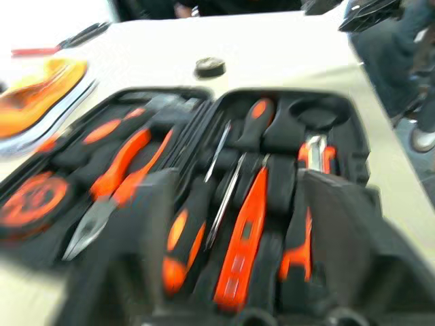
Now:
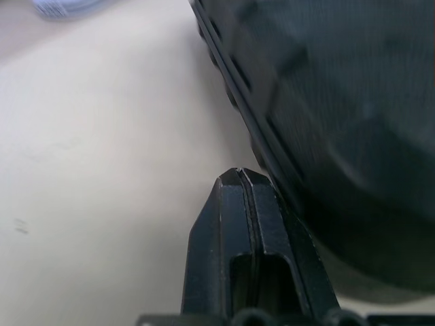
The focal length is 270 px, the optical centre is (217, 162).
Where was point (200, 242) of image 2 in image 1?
on the gripper
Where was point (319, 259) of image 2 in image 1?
on the gripper
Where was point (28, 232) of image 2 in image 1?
out of view
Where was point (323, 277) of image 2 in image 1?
on the gripper
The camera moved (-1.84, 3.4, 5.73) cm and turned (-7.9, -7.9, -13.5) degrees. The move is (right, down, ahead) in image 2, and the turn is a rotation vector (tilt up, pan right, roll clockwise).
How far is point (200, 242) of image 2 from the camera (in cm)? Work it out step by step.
Match in image 1: it moves with the camera, so can't triangulate
Estimated depth ≈ 6.1 cm
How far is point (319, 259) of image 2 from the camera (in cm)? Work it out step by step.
Match in image 1: it moves with the camera, so can't triangulate
Estimated depth ≈ 6.2 cm
